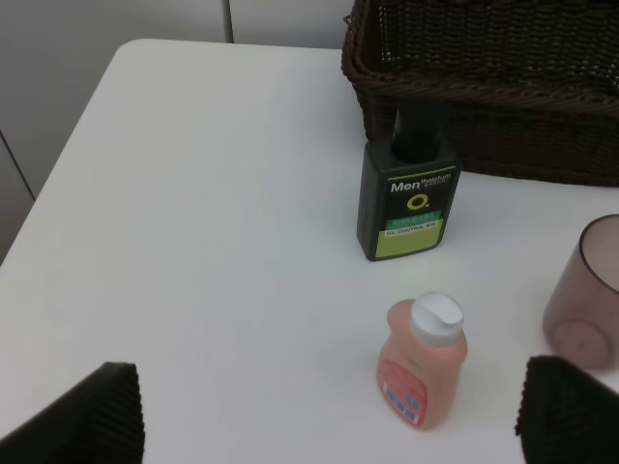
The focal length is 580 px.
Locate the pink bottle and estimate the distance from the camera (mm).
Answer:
(423, 362), 379 mm

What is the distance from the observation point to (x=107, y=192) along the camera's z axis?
583 mm

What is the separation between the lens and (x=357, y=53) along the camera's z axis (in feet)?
1.736

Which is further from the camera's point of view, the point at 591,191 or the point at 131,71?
the point at 131,71

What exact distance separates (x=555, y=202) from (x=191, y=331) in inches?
14.41

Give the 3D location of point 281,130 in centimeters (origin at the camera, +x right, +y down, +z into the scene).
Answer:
(-3.6, -11.6, 64.5)

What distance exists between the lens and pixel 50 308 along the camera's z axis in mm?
497

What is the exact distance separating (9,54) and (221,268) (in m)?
0.549

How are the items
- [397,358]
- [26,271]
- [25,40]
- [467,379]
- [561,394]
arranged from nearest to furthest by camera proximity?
[561,394], [397,358], [467,379], [26,271], [25,40]

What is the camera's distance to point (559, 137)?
538mm

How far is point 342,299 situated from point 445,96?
19.5 centimetres

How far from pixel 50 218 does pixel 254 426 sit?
289 mm

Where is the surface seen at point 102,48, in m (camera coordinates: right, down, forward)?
(-0.296, -0.260, 0.824)

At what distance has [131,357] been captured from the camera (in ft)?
1.536

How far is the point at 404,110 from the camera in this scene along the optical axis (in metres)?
0.434

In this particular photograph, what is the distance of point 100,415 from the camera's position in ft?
0.331

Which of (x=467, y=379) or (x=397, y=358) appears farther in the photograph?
(x=467, y=379)

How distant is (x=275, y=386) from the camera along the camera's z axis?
0.452 metres
